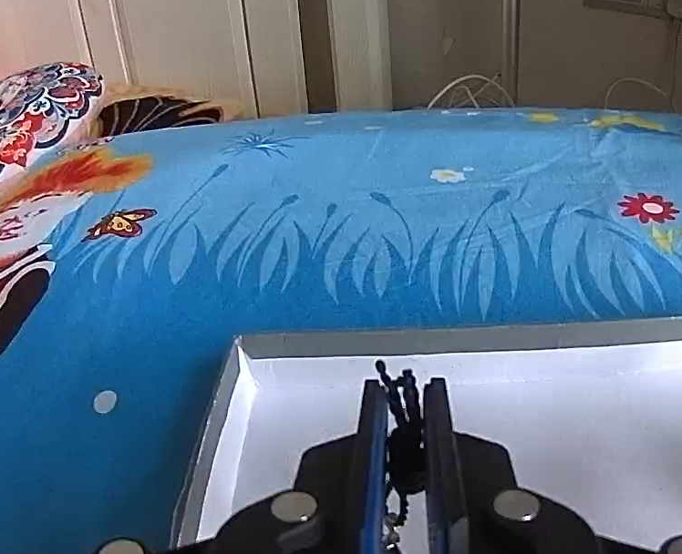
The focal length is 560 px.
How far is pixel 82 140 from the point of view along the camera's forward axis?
0.610 meters

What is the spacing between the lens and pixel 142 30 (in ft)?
2.598

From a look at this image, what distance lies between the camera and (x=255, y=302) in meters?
0.280

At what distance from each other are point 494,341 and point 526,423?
0.111 feet

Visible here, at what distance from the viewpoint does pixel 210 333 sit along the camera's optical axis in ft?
0.872

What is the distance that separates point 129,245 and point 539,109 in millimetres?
313

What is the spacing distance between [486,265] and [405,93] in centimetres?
56.3

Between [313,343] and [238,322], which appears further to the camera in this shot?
[238,322]

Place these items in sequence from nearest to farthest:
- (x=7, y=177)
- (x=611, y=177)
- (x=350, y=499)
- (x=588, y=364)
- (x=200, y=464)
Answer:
1. (x=350, y=499)
2. (x=200, y=464)
3. (x=588, y=364)
4. (x=611, y=177)
5. (x=7, y=177)

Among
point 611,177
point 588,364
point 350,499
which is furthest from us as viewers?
point 611,177

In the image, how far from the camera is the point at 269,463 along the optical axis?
0.197 metres

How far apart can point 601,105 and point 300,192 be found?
55.0 centimetres

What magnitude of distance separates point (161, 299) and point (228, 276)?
0.124 ft

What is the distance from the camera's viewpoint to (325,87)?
775mm

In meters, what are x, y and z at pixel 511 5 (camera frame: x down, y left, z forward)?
(-0.318, -0.192, 0.580)

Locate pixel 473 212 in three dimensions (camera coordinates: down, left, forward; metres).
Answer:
(-0.037, -0.076, 0.317)

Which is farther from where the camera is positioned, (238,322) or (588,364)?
(238,322)

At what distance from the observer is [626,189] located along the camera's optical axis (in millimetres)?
320

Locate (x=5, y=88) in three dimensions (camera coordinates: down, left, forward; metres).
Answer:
(-0.257, 0.483, 0.663)

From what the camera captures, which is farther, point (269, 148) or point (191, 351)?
point (269, 148)

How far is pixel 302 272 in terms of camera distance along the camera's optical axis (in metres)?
0.292

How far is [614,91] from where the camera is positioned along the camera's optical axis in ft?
2.217

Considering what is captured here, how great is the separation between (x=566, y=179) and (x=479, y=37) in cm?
44.7
